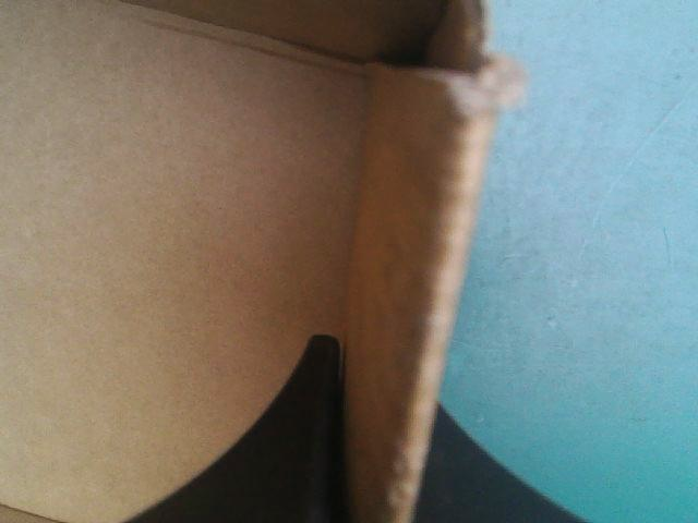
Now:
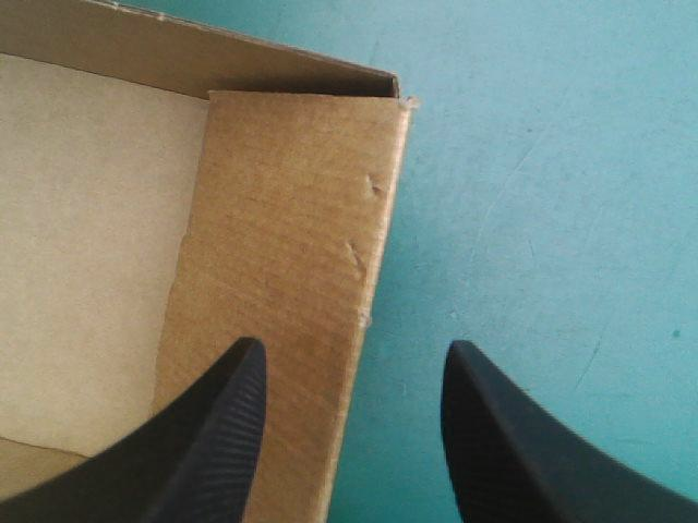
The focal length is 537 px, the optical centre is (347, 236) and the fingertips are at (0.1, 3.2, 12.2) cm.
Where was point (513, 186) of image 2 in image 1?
[648, 154]
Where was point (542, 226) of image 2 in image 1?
[683, 209]
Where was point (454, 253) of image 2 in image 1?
[559, 242]
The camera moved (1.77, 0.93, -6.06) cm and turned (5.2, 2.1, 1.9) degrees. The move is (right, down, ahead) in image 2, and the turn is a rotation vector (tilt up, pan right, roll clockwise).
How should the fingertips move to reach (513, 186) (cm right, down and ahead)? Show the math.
In image 1: (648, 154)
Lens distortion: small
Corrected for the turn = (648, 154) rotated by (-5.2, -2.1, -1.9) degrees = (618, 195)
Shift in x = 618 - 513 = 105 px
Pixels from centre = 618 - 347 = 271 px
Depth = (focal length × move right - pixels from centre × move ahead) / shift = (537 × 1.77 - 271 × (-6.06)) / 105 = (950.49 - (-1642.26)) / 105 = 2592.75 / 105 = 24.7 cm
Right of the camera = (x - centre x) × depth / focal length = (513 - 347) × 24.7 / 537 = 7.6 cm
Down from the camera = (y - centre y) × depth / focal length = (186 - 236) × 24.7 / 537 = -2.3 cm
From the fingertips = (right, down, depth) - fingertips = (7.6, -2.3, 24.7) - (0.1, 3.2, 12.2) = (7.5, -5.5, 12.5) cm
Between the fingers? no
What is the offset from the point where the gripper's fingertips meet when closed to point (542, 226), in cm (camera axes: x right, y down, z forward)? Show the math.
In image 1: (683, 209)
Lens distortion: small
Corrected for the turn = (683, 209) rotated by (-5.2, -2.1, -1.9) degrees = (656, 247)
Shift in x = 656 - 542 = 114 px
Pixels from centre = 656 - 347 = 309 px
Depth = (focal length × move right - pixels from centre × move ahead) / shift = (537 × 1.77 - 309 × (-6.06)) / 114 = (950.49 - (-1872.54)) / 114 = 2823.03 / 114 = 24.8 cm
Right of the camera = (x - centre x) × depth / focal length = (542 - 347) × 24.8 / 537 = 9.0 cm
Down from the camera = (y - centre y) × depth / focal length = (226 - 236) × 24.8 / 537 = -0.5 cm
From the fingertips = (right, down, depth) - fingertips = (9.0, -0.5, 24.8) - (0.1, 3.2, 12.2) = (8.9, -3.7, 12.6) cm
Between the fingers? no
